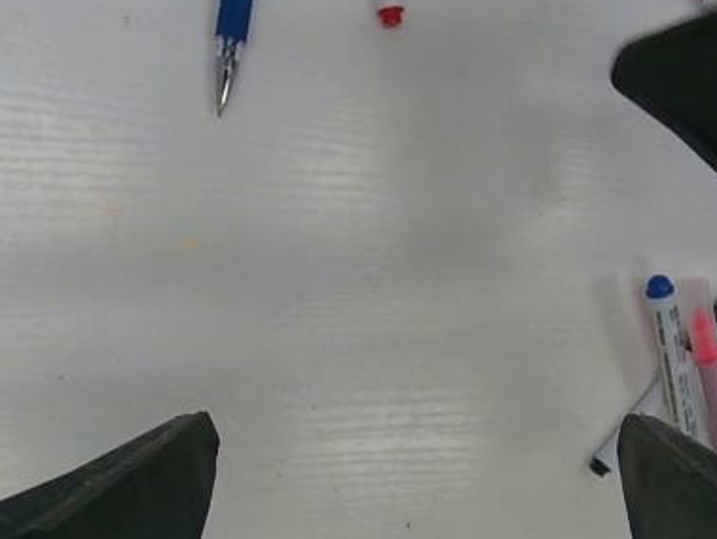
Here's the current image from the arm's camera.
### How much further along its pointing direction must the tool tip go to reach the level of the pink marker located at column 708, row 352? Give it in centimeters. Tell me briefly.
12.3 cm.

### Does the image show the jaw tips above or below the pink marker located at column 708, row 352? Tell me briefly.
In the image, the jaw tips are below the pink marker located at column 708, row 352.

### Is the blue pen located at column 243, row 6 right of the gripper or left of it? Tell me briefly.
Left, I think.

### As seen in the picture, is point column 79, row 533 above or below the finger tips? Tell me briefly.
In the picture, point column 79, row 533 is below the finger tips.

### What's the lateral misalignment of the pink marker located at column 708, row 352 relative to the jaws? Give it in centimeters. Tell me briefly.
It's 12.3 cm to the right.

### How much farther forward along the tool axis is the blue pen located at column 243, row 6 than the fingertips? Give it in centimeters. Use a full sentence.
The blue pen located at column 243, row 6 is 16.0 cm ahead.

